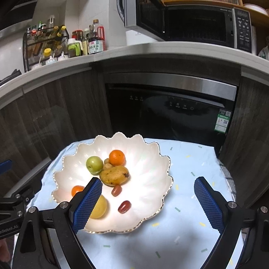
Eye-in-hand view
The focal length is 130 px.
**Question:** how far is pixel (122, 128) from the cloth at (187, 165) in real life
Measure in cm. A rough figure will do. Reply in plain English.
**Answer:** About 45 cm, straight-line.

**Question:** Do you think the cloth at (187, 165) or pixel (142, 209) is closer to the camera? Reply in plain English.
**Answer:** It's pixel (142, 209).

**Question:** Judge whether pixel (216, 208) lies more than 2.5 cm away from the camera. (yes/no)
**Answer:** yes

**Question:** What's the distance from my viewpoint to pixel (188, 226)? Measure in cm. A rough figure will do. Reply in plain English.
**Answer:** I'd say 19 cm.

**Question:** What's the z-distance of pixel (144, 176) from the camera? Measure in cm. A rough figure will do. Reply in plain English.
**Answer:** 32 cm, roughly.

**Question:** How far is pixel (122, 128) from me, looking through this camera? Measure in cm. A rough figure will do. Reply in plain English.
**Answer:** The depth is 71 cm.

